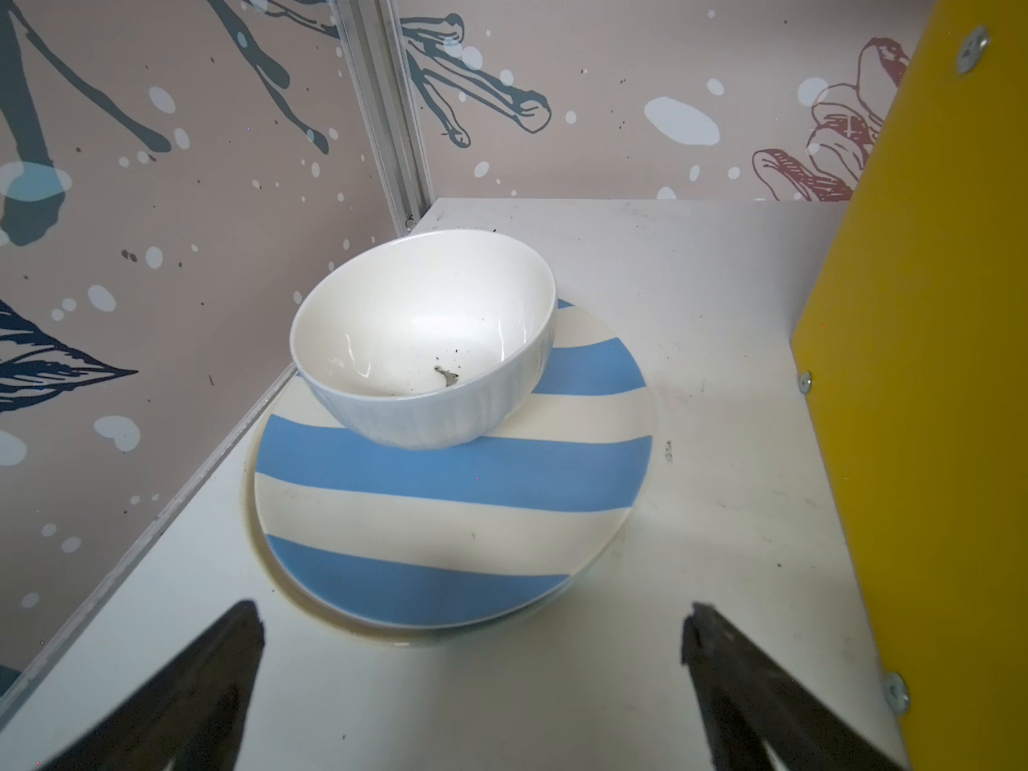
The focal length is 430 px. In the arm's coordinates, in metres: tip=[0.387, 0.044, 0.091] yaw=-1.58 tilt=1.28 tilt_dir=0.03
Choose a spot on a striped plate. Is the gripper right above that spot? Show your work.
Striped plate: at (435, 539)
Going straight down, the gripper lands at: (509, 712)
Gap right in the picture ≈ -0.029 m
Gap up in the picture ≈ 0.057 m
Picture right, in the arm's axes = (cos(yaw), sin(yaw)) = (cos(-1.58), sin(-1.58)) = (-0.009, -1.000)
Picture up, in the arm's axes = (-sin(yaw), cos(yaw)) = (1.000, -0.009)
Move = gap right · picture right + gap up · picture up = -0.029 · (-0.009, -1.000) + 0.057 · (1.000, -0.009) = (0.057, 0.028) m
Target = tip + move = (0.387, 0.044) + (0.057, 0.028) = (0.444, 0.072) m
Length of the move = √(0.057² + 0.028²) = 0.064 m
Lined up (within 0.02 m)? 0.064 ≥ 0.02, so no
